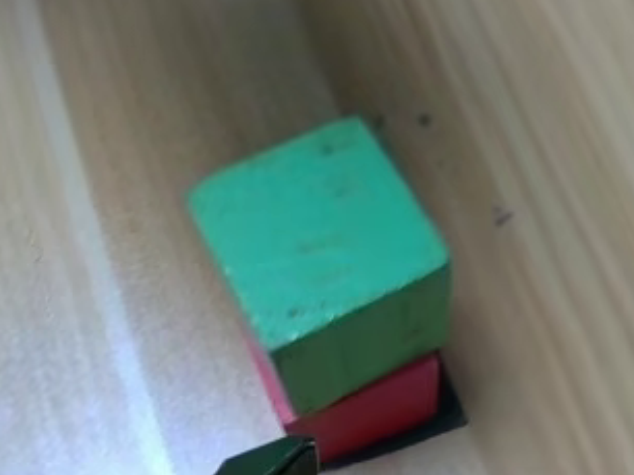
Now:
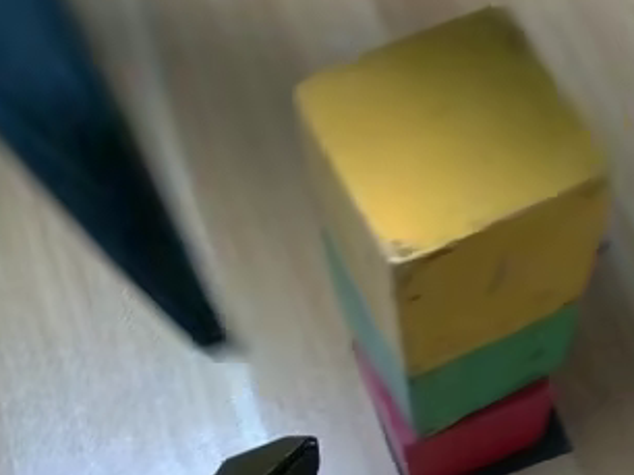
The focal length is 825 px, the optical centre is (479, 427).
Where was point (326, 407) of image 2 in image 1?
[216, 380]
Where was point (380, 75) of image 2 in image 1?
moved
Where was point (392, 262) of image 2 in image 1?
moved
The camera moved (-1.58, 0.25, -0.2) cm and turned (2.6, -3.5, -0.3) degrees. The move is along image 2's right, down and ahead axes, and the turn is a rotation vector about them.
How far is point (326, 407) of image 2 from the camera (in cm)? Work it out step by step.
Match in image 1: (216, 380)
Lens distortion: small
With the camera's turn undone = (216, 380) rotated by (-2.6, 3.5, 0.3) degrees = (271, 417)
Shift in x = 271 − 326 = -55 px
Pixels from centre = 271 − 479 = -208 px
Depth = (focal length × move right − pixels from centre × move ahead) ÷ shift = (825 × (-1.58) − (-208) × (-0.2)) ÷ (-55) = (-1303.5 − 41.6) ÷ (-55) = -1345.1 ÷ (-55) = 24.5 cm
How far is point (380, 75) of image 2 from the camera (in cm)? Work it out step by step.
Match in image 1: it moved, so can't triangulate
Estimated depth ≈ 14.2 cm
